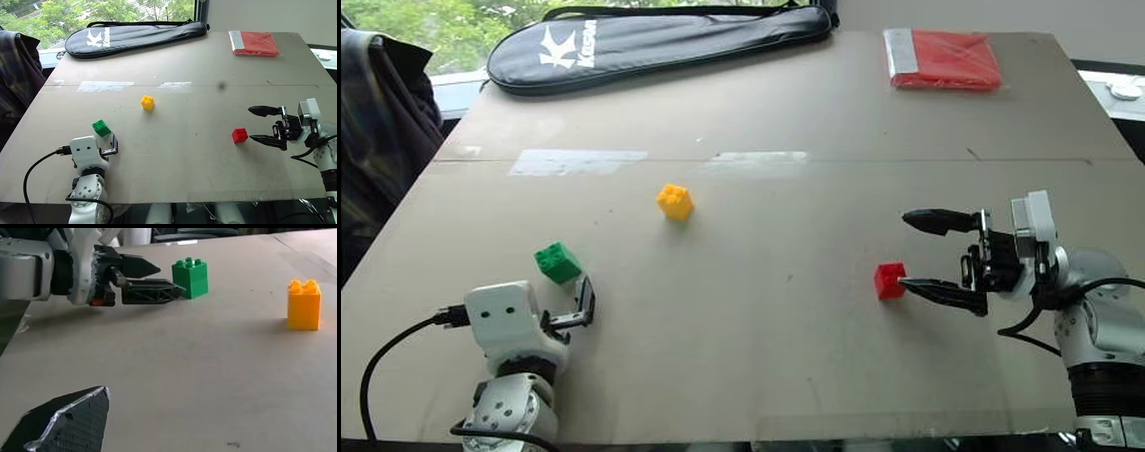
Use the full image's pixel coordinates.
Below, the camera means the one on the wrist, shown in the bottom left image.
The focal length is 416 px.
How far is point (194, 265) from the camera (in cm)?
48.9
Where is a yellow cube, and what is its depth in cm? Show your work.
Location: (305, 302)
Edges: (304, 282), (304, 330)
Apparent size = 330 − 282 = 48 px
Physical size ≈ 4.7 cm
Distance = focal length × physical size ÷ apparent size = 416 × 4.7 ÷ 48 = 40.7 cm
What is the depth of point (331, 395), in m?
0.302
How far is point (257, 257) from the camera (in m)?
0.654
